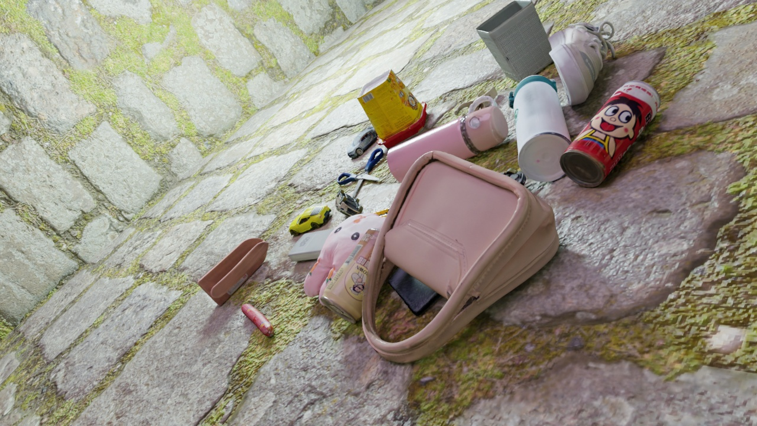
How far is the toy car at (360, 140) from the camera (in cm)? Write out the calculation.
Edge pixels: (374, 129), (348, 155)
Actual span parallel to the image plane ≈ 8.5 cm
Apparent span = √((374 - 348)² + (155 - 129)²) = 37 px
Focal length ≈ 540 px
Distance from the camera = focal length · actual span / apparent span = 540 · 8.5 / 37 = 124.1 cm
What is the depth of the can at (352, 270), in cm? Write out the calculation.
Edge pixels: (370, 228), (352, 322)
Actual span parallel to the image plane ≈ 12.4 cm
Apparent span = √((370 - 352)² + (322 - 228)²) = 96 px
Distance from the camera = focal length · actual span / apparent span = 540 · 12.4 / 96 = 69.8 cm
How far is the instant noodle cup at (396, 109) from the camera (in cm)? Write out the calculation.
Edge pixels: (376, 77), (411, 136)
Actual span parallel to the image plane ≈ 14.4 cm
Apparent span = √((411 - 376)² + (136 - 77)²) = 69 px
Distance from the camera = focal length · actual span / apparent span = 540 · 14.4 / 69 = 112.7 cm
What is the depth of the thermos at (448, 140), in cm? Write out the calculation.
Edge pixels: (393, 176), (503, 113)
Actual span parallel to the image plane ≈ 20.4 cm
Apparent span = √((503 - 393)² + (176 - 113)²) = 127 px
Distance from the camera = focal length · actual span / apparent span = 540 · 20.4 / 127 = 86.7 cm
